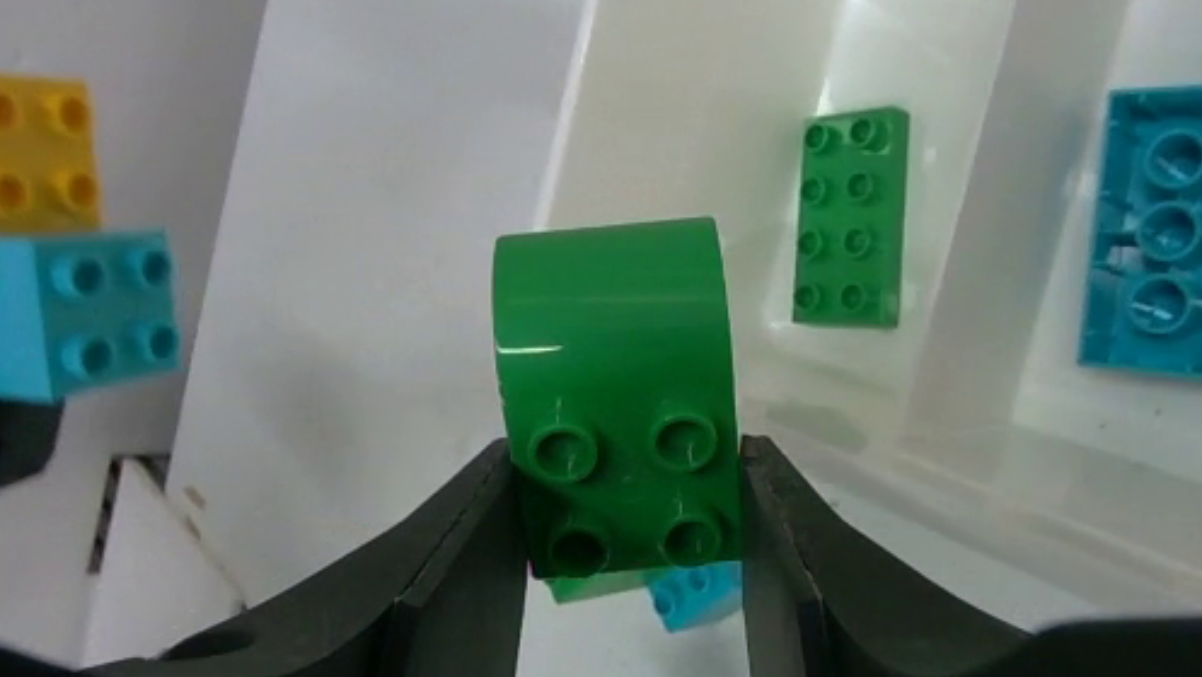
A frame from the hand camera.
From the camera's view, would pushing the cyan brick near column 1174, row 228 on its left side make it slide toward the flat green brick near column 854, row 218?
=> no
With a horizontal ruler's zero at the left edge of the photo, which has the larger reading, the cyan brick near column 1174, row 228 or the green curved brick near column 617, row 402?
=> the cyan brick
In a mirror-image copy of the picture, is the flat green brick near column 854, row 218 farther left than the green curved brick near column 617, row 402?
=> yes
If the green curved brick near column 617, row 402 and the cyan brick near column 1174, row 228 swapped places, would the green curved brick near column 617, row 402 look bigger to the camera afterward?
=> no
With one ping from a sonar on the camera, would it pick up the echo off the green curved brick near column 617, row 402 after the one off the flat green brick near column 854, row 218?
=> no
